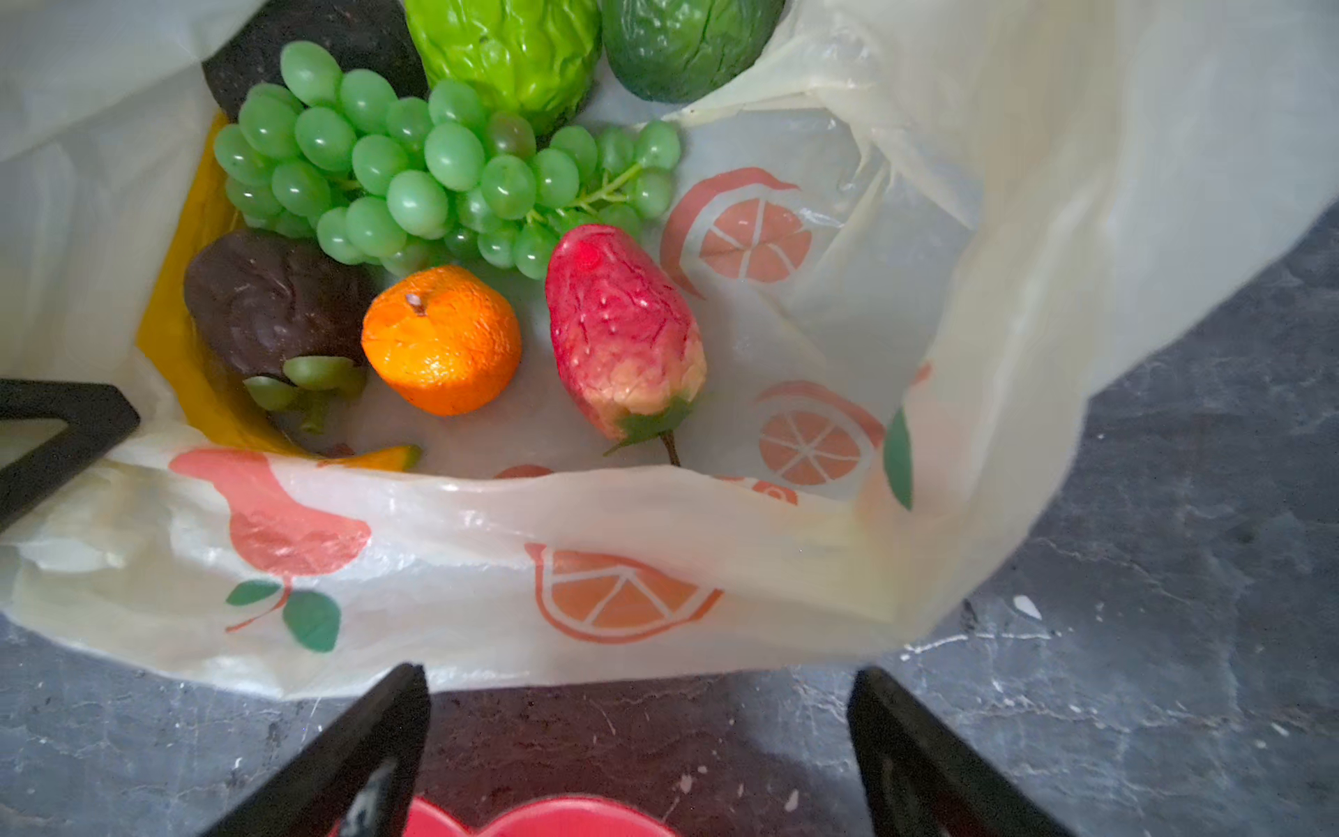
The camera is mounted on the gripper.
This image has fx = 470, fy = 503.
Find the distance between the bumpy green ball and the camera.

It's roughly 6.5 inches from the lens.

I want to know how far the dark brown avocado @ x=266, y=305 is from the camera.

It's 6.5 inches away.

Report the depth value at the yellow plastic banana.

6.9 inches.

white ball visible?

No

